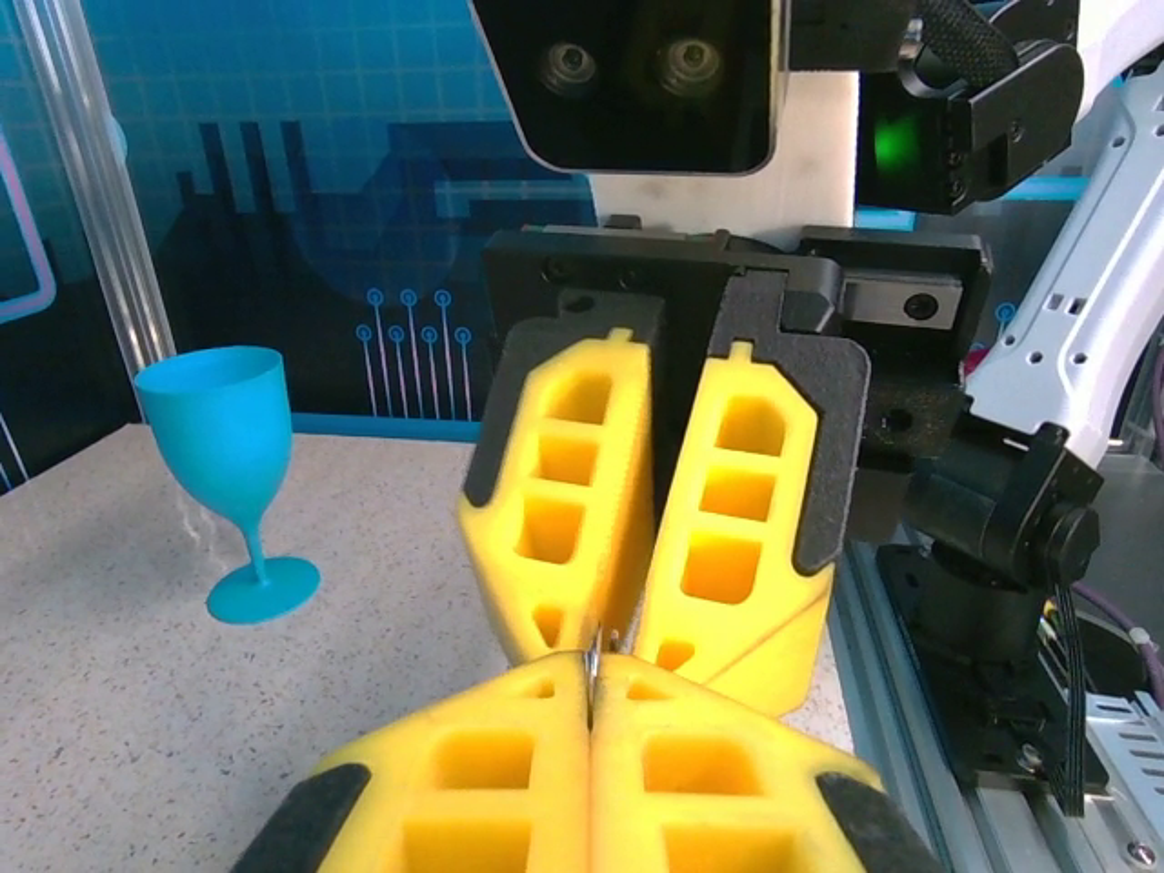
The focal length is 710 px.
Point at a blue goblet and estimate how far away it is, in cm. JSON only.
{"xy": [215, 408], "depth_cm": 39.7}
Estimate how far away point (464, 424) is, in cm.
75.5
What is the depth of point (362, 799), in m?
0.06
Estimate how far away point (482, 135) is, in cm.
64.3
